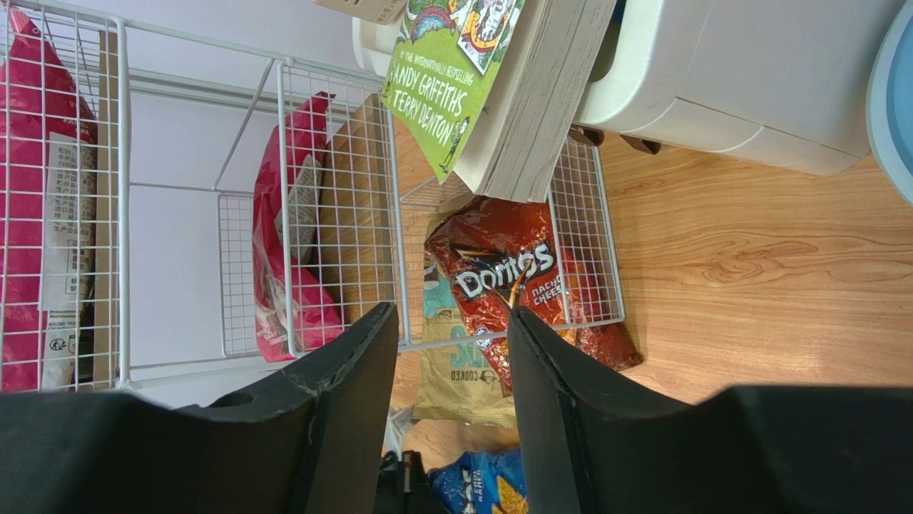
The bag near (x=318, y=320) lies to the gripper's left.
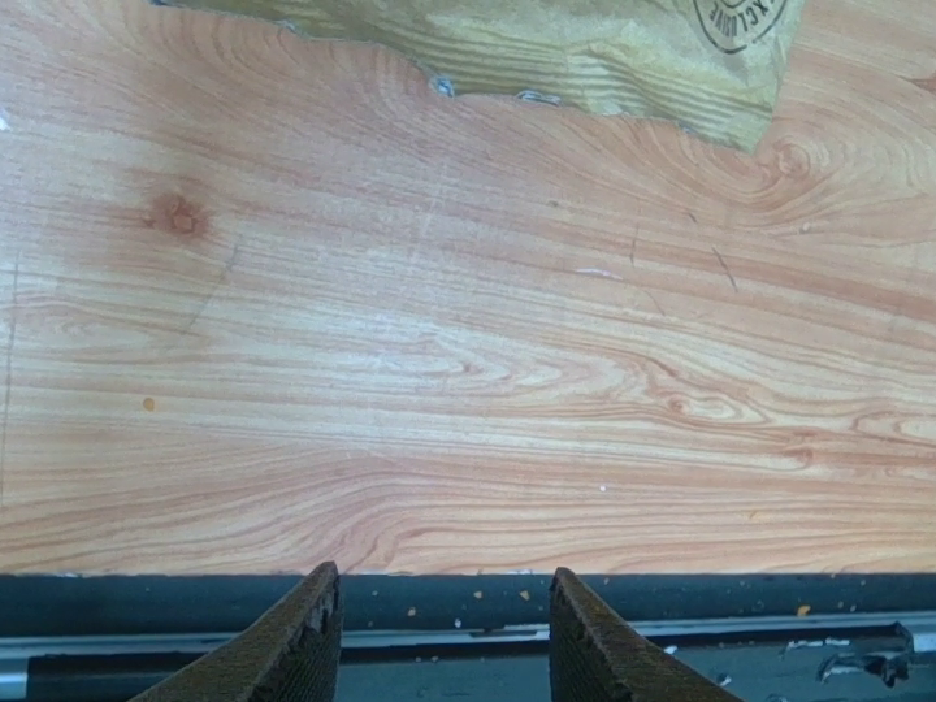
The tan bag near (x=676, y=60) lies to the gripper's right.
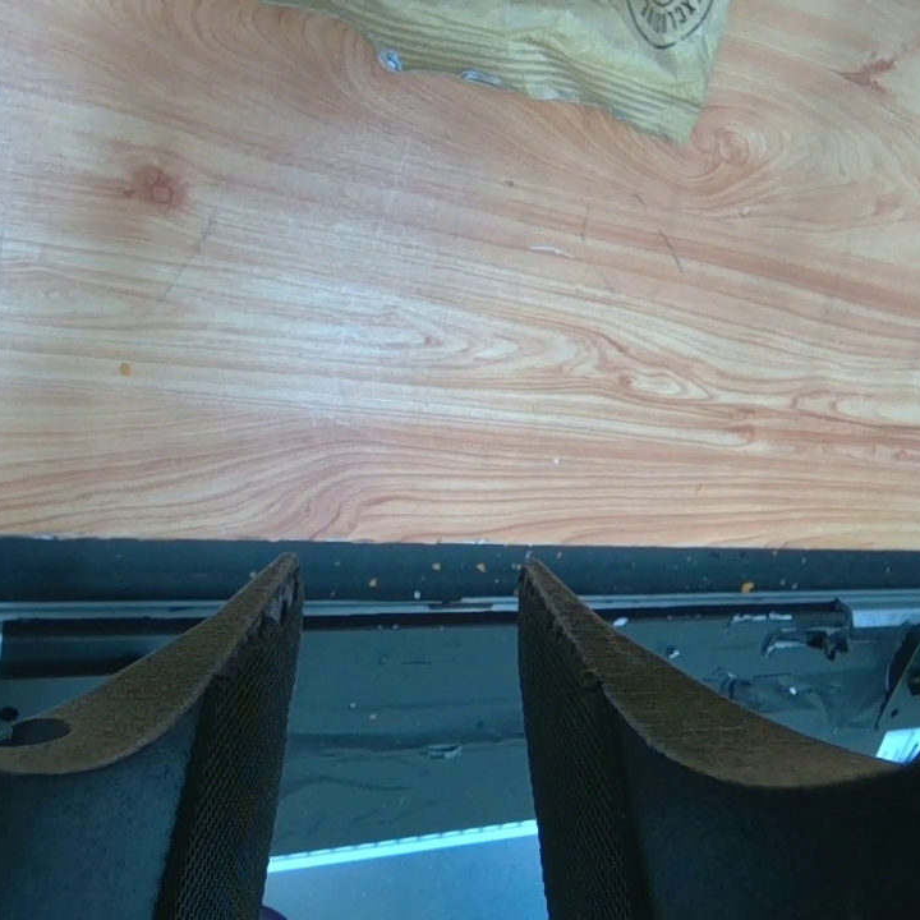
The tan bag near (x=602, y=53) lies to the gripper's right.
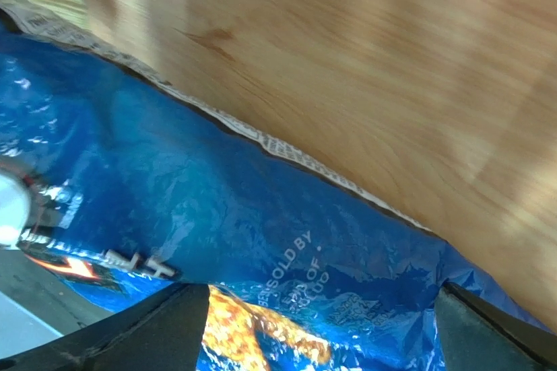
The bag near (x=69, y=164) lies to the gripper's left.
